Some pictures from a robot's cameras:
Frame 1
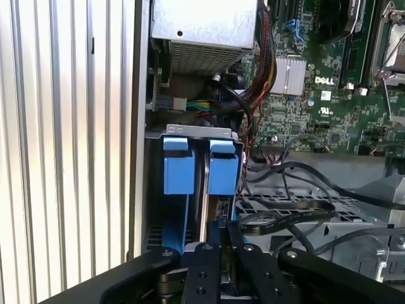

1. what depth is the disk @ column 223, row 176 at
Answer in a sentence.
The camera is separated from the disk @ column 223, row 176 by 0.176 metres.
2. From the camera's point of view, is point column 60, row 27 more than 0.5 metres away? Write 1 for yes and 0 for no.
0
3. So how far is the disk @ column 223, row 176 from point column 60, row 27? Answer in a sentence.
Measured in 3D, the distance from the disk @ column 223, row 176 to point column 60, row 27 is 0.259 metres.
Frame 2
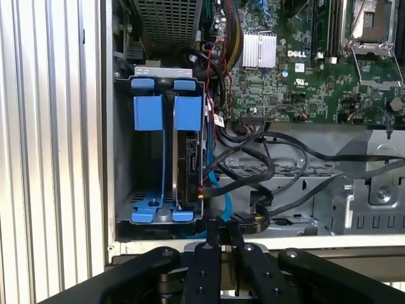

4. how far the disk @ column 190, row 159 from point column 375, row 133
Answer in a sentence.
The actual distance between the disk @ column 190, row 159 and point column 375, row 133 is close to 0.216 metres.
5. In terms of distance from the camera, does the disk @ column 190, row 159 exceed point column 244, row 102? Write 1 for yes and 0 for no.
0
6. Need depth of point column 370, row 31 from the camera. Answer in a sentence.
The estimated depth of point column 370, row 31 from the camera is 0.345 metres.
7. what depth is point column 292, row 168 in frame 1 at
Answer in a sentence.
The distance between the lens and point column 292, row 168 in frame 1 is 0.347 metres.
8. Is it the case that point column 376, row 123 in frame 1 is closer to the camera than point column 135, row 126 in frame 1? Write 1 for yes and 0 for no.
0
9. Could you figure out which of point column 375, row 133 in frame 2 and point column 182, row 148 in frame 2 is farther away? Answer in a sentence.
Of point column 375, row 133 in frame 2 and point column 182, row 148 in frame 2, the more remote from the camera is point column 375, row 133 in frame 2.
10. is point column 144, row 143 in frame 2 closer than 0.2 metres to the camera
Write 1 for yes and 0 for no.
0
